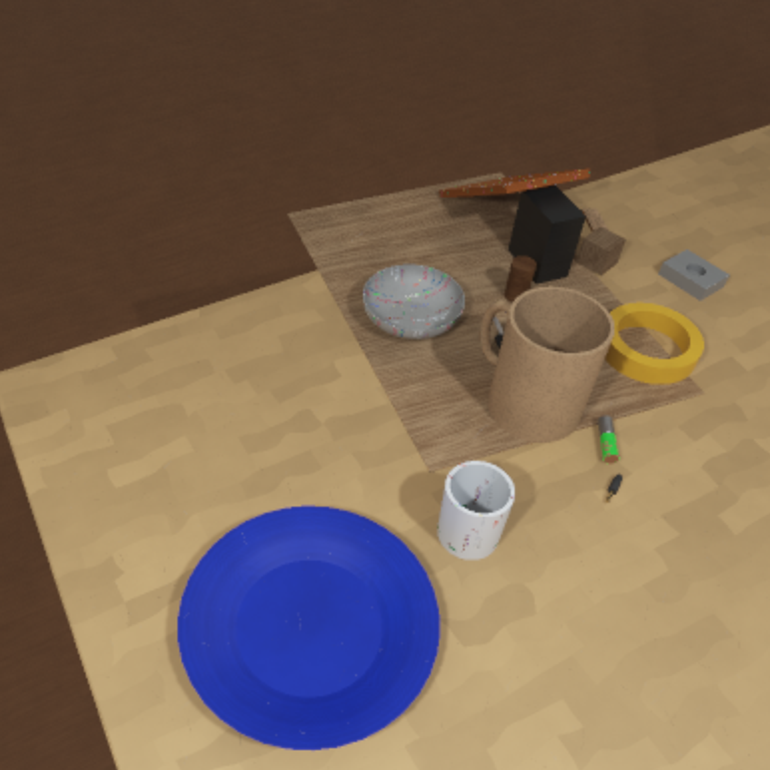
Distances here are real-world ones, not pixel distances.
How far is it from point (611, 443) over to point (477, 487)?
Around 158 mm.
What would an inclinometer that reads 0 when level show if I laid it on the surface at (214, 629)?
Around 23°.
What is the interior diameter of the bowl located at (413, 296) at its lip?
Around 111 mm.
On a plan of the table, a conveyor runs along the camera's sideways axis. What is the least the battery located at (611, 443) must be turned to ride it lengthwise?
Around 87°.
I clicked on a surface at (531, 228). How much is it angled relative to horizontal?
Around 90°.
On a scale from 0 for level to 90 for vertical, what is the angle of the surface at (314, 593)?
Around 0°.
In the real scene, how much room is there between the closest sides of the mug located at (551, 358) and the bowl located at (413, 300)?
Around 46 mm.
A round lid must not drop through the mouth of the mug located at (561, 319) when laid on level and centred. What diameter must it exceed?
Around 87 mm.
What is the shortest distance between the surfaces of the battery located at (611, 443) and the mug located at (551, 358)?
Around 16 mm.
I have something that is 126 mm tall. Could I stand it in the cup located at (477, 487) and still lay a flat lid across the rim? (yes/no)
No.
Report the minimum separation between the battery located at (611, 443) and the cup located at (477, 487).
Around 133 mm.
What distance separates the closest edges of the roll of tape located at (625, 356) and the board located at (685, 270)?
Around 70 mm.
